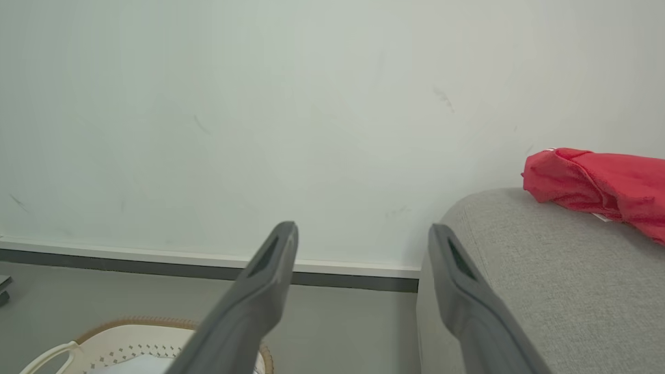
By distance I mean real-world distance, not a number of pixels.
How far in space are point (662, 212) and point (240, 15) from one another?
23.28 inches

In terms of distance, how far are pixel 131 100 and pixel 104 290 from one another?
0.443m

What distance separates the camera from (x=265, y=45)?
1.829ft

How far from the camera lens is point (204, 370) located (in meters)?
0.063

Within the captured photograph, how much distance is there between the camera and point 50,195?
0.767 meters

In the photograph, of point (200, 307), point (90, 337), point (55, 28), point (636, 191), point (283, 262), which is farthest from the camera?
point (200, 307)

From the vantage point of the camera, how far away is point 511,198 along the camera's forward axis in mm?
417

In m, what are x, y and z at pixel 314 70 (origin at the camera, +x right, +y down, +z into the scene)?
(-0.029, -0.188, 0.562)

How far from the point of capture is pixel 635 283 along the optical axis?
0.249 metres

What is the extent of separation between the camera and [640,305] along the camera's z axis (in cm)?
23.0

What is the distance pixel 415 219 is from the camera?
2.138 ft

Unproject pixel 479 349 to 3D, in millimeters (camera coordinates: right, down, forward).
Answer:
(31, 34, 65)

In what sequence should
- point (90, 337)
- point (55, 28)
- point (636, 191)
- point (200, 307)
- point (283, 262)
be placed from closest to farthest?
point (283, 262) → point (636, 191) → point (90, 337) → point (55, 28) → point (200, 307)

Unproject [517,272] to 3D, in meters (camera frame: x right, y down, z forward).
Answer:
(0.181, 0.083, 0.304)

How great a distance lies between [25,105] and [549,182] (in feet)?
2.950

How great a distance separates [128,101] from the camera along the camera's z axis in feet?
2.097

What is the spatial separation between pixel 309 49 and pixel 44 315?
0.765 metres

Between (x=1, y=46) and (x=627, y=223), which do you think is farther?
(x=1, y=46)

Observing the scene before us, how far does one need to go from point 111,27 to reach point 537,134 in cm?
72.7

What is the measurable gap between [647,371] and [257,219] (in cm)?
64.0

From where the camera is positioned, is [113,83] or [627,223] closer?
[627,223]

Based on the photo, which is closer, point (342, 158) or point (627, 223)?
point (627, 223)

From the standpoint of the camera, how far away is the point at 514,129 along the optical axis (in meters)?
0.543
